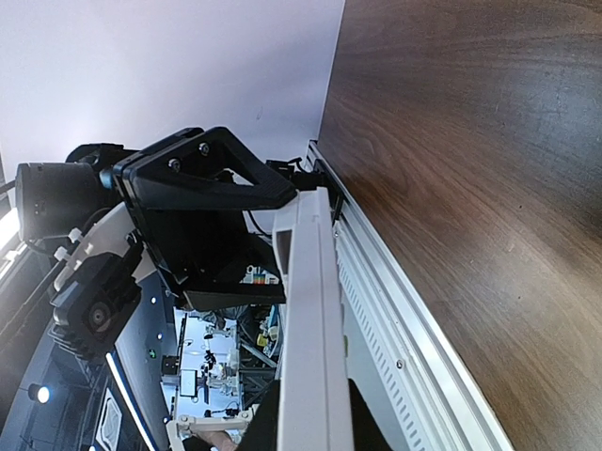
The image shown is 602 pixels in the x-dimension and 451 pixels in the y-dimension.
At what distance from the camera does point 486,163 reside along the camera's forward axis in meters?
0.23

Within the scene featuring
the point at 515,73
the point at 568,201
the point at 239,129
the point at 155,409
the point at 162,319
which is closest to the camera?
the point at 568,201

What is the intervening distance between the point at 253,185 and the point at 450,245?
204 millimetres

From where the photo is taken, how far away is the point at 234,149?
0.16m

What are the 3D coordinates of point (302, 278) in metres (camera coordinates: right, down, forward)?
(-0.001, 0.016, 0.092)

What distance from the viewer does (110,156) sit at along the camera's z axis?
0.25m

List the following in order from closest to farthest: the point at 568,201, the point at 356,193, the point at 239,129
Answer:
the point at 568,201 → the point at 356,193 → the point at 239,129

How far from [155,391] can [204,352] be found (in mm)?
2573

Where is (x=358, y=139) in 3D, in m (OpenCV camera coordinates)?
(0.086, -0.135, 0.498)

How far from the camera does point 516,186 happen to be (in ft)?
0.63

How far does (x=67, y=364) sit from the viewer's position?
3197 millimetres

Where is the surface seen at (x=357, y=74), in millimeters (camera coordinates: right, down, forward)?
(91, -257, 506)

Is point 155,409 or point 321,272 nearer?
point 321,272

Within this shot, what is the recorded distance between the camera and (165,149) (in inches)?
6.28

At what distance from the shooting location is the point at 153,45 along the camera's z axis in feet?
1.99

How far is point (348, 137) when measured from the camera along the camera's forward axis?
545 mm

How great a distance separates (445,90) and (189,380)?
143.33 inches

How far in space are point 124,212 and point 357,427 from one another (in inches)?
6.76

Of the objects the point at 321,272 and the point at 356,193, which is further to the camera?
the point at 356,193

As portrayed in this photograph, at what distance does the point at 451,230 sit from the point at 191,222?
0.713 feet

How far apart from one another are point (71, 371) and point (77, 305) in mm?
4789

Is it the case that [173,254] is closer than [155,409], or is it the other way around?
[173,254]

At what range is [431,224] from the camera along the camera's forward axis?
0.30 m
